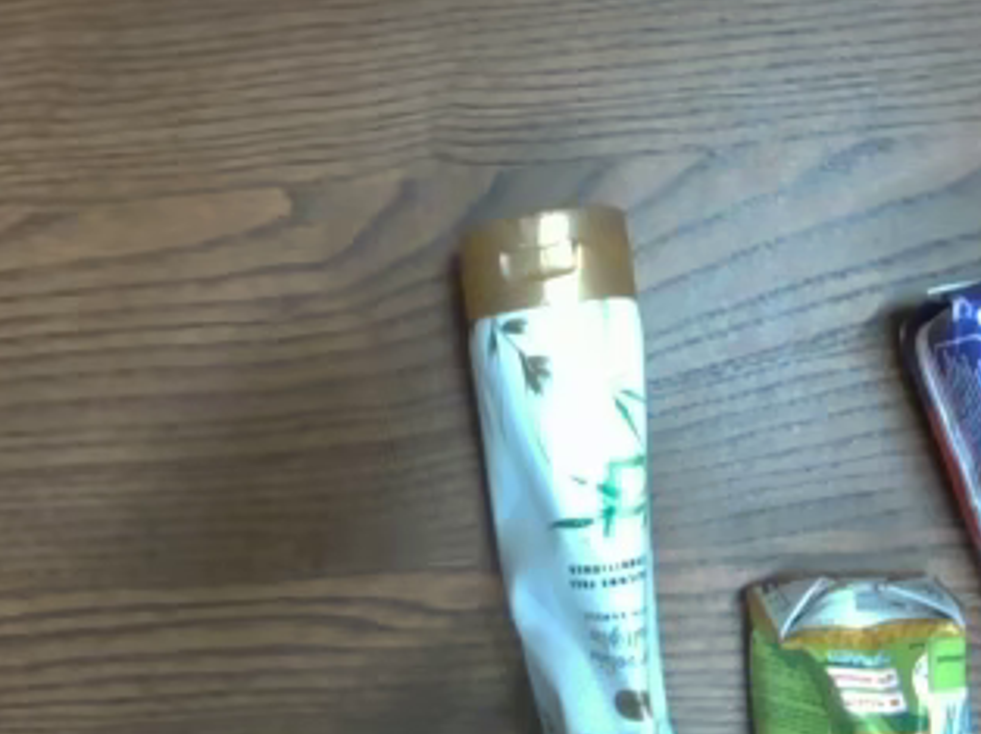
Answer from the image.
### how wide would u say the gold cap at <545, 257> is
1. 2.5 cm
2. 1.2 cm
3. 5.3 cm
1. 2.5 cm

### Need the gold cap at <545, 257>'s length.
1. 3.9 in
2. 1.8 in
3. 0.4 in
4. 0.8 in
2. 1.8 in

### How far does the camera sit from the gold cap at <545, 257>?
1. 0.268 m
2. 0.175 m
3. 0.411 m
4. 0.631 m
1. 0.268 m

